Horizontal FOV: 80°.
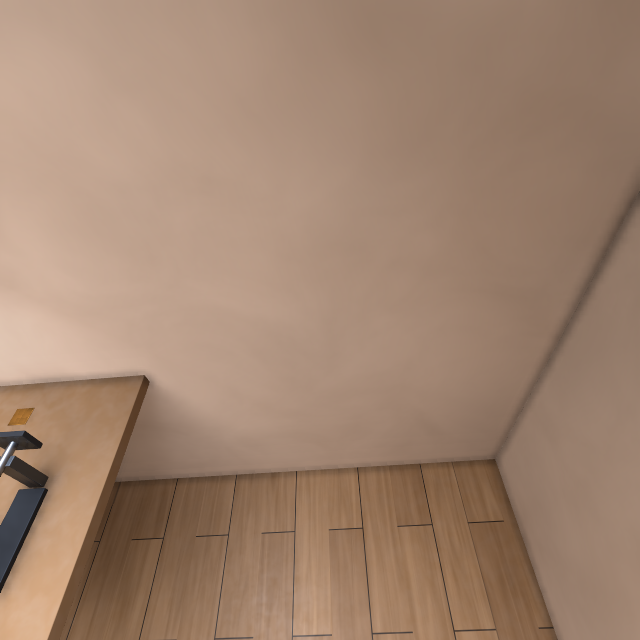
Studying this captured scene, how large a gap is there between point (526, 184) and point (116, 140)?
2.556 ft

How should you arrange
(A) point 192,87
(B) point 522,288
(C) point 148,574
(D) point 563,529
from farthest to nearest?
(C) point 148,574, (D) point 563,529, (B) point 522,288, (A) point 192,87

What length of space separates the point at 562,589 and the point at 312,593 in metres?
0.84

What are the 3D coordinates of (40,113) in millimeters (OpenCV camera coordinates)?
(-475, -351, 644)

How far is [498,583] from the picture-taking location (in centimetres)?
137.6

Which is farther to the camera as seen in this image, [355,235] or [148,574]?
[148,574]

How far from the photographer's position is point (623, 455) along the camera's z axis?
0.88 metres

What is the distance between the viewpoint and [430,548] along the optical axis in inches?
58.01

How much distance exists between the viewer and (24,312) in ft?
3.22

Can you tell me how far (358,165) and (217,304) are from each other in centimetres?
49.2

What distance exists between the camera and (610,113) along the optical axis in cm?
66.1

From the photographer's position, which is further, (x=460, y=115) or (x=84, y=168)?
(x=84, y=168)

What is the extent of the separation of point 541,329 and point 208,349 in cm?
94.9

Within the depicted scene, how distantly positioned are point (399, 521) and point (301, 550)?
41.2cm

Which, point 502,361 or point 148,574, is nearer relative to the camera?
point 502,361

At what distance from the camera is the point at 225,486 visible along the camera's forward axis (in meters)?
1.72

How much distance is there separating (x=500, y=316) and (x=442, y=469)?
36.84 inches

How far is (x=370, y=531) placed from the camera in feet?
5.04

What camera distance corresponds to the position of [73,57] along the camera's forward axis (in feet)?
1.93

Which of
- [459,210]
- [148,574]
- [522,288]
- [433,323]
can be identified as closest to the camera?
[459,210]

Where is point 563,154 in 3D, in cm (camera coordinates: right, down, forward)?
(45.6, -31.0, 71.1)

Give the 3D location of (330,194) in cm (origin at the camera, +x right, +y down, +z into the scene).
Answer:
(2.1, -25.2, 76.0)

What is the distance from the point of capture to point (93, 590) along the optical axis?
1.49m
